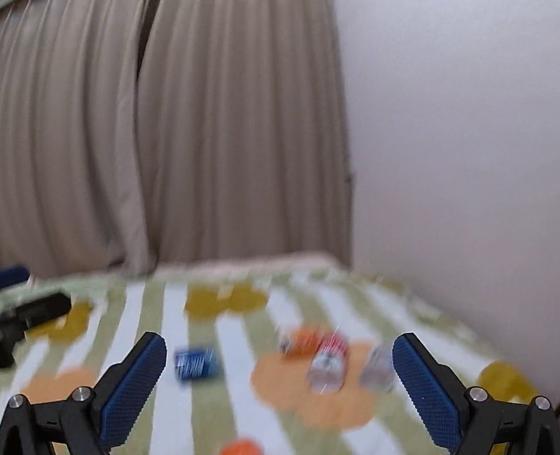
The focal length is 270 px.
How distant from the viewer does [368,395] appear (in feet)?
1.145

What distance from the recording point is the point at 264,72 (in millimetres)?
1076

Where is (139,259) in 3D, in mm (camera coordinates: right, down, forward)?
(-475, 101, 826)

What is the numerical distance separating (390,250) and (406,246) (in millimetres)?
95

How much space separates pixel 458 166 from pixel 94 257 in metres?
1.257

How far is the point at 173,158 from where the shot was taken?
104.9cm

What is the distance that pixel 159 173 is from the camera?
1044mm

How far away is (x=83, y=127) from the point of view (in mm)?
806

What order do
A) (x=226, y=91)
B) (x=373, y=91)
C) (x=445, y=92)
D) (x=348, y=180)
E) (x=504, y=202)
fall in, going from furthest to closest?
(x=348, y=180)
(x=226, y=91)
(x=373, y=91)
(x=445, y=92)
(x=504, y=202)

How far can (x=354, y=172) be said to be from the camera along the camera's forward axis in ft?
3.805

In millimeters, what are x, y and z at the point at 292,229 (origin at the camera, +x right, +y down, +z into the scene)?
(57, 7, 1225)

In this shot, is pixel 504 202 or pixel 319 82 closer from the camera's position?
pixel 504 202

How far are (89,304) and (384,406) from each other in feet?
2.666

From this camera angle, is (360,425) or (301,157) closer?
(360,425)

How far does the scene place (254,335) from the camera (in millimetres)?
542

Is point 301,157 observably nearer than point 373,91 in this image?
No

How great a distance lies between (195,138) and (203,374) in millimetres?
937

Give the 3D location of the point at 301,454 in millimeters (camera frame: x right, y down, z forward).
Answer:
(29, 285, 254)

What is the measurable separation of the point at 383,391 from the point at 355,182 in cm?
94.8

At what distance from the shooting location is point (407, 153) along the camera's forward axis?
0.823 m

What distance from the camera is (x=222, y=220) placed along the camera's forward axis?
3.738 ft

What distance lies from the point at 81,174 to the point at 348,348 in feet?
3.383

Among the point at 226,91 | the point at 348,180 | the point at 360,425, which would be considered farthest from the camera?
the point at 348,180
